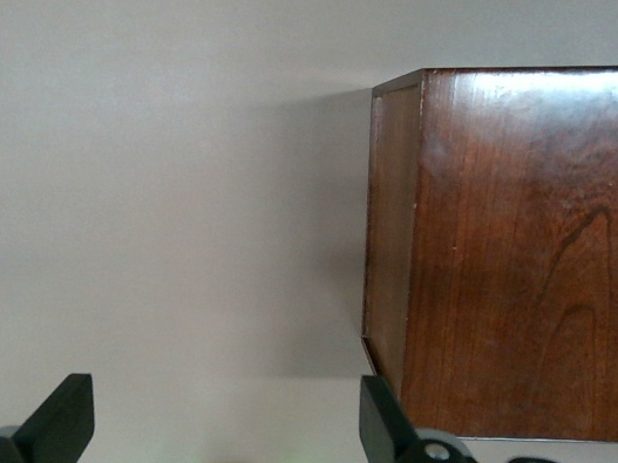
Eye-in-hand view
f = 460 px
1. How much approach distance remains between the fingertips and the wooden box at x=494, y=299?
Roughly 0.242m ahead of the tips.
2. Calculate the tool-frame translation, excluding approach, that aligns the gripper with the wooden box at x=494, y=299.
The gripper should go 0.226m to the right and 0.024m down.
